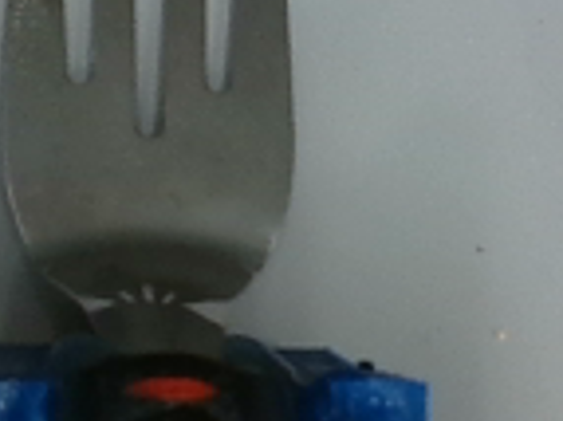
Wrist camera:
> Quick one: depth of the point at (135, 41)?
approximately 17.8 centimetres
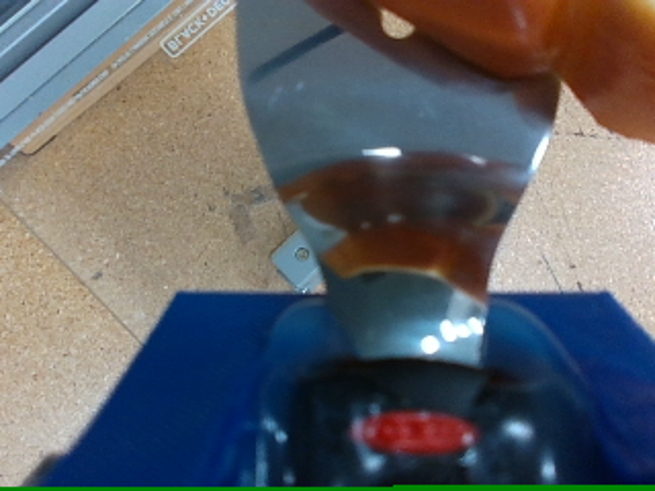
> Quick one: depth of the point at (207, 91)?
approximately 38.8 centimetres
